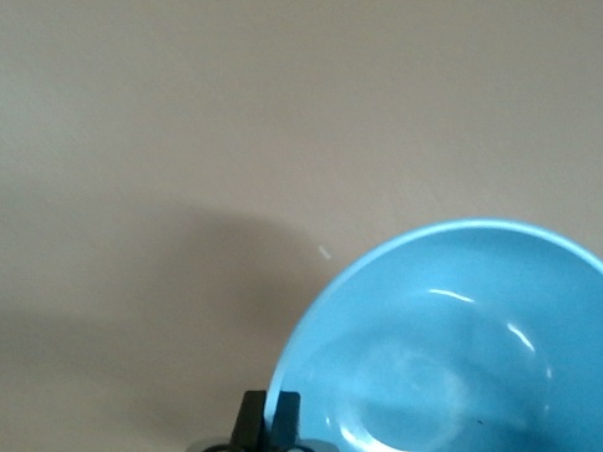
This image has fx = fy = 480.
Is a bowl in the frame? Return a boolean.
True

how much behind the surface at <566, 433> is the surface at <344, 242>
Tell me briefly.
Around 0.12 metres, I think.

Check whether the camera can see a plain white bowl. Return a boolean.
False

